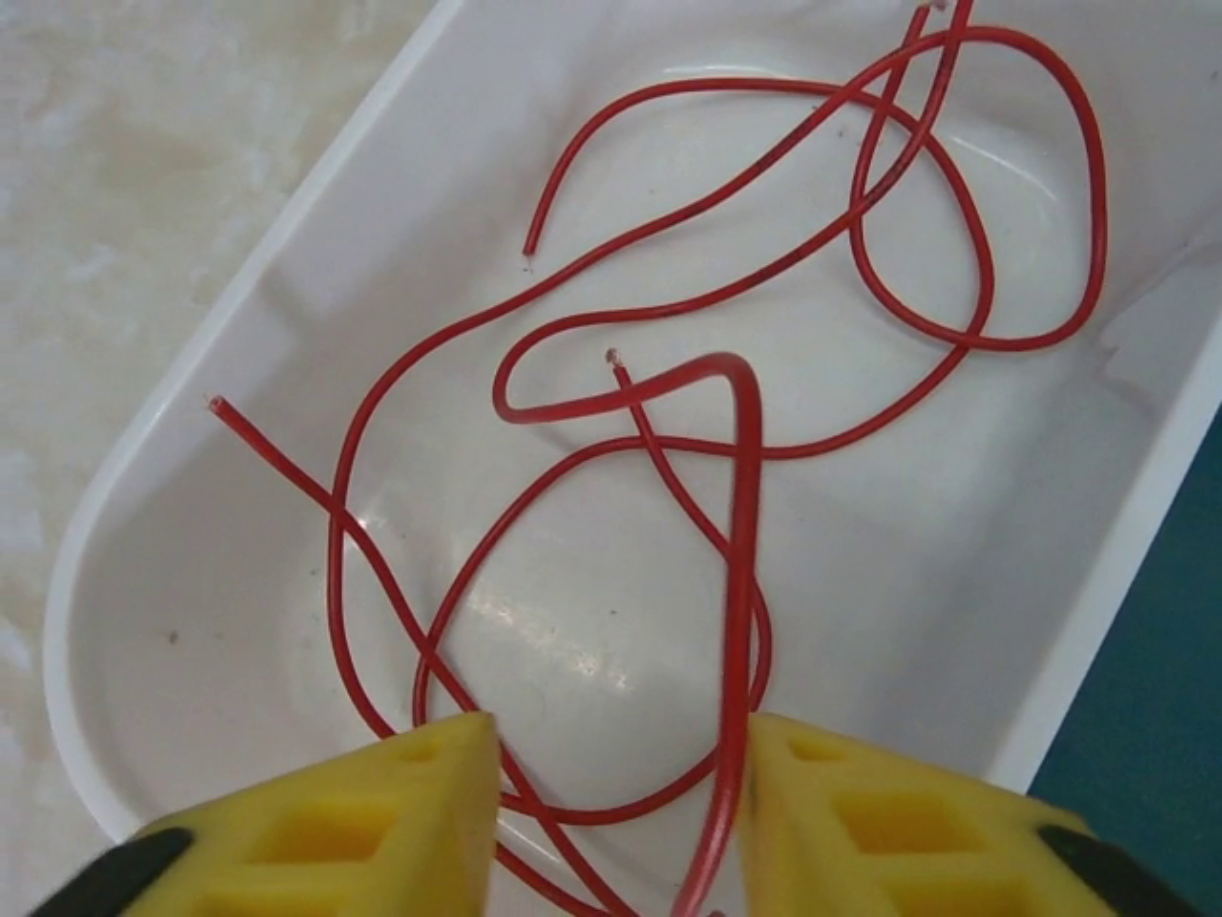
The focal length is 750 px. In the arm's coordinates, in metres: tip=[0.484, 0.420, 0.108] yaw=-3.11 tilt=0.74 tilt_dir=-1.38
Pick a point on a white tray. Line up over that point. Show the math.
White tray: pixel (172, 516)
Going straight down, the gripper lands at: (666, 719)
Offset right in the picture ≈ -0.098 m
Offset up in the picture ≈ 0.041 m
Picture right, in the arm's axes = (cos(yaw), sin(yaw)) = (cos(-3.11), sin(-3.11)) = (-1.000, -0.032)
Picture up, in the arm's axes = (-sin(yaw), cos(yaw)) = (0.032, -1.000)
Move = offset right × picture right + offset up × picture up = -0.098 × (-1.000, -0.032) + 0.041 × (0.032, -1.000) = (0.099, -0.038) m
Goal = tip + move = (0.484, 0.420) + (0.099, -0.038) = (0.583, 0.382) m
Distance to move = √(0.099² + (-0.038)²) = 0.106 m
Lined up to begin with (within 0.02 m)? 0.106 ≥ 0.02, so no
